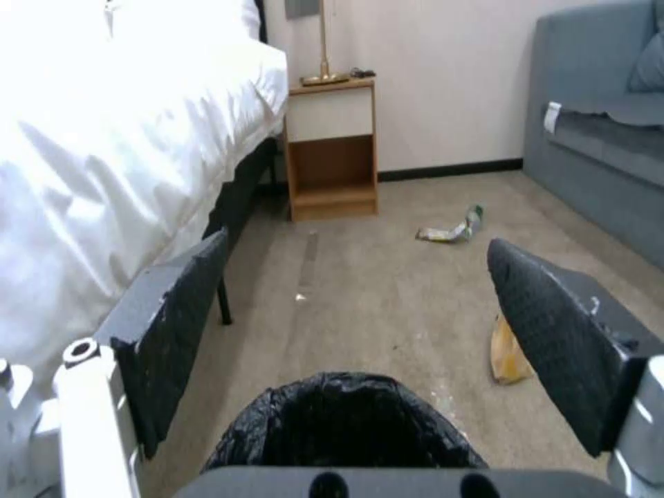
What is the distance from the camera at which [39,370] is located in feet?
0.997

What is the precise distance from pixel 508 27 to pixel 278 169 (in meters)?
1.278

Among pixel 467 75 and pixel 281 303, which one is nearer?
pixel 281 303

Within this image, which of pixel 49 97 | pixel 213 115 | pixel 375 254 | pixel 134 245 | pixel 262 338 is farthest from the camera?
pixel 375 254

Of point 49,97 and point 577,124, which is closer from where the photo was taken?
point 49,97

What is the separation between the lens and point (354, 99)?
55.07 inches

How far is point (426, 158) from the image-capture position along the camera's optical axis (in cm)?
185.4

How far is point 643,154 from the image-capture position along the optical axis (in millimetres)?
1024

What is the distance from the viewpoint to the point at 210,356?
36.06 inches

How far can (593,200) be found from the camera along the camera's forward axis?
4.162 feet

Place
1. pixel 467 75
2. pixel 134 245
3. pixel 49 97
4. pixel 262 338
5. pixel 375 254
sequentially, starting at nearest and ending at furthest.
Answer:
1. pixel 49 97
2. pixel 134 245
3. pixel 262 338
4. pixel 375 254
5. pixel 467 75

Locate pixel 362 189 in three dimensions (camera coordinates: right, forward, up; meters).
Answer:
(0.147, 1.595, 0.205)

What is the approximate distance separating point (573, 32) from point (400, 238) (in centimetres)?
109.1

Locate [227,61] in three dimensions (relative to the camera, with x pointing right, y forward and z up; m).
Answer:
(-0.310, 1.020, 0.421)

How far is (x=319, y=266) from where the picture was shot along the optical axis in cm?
123.1

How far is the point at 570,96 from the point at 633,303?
96.1cm

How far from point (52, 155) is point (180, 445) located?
532 mm

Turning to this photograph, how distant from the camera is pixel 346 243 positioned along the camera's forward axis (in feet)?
4.463

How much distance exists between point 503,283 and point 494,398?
0.702 m

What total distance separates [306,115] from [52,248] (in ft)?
3.888

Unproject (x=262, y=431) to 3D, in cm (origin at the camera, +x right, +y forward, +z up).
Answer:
(-7.2, 36.0, -14.6)

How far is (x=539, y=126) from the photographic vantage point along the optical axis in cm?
162.1

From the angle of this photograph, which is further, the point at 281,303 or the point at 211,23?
the point at 211,23
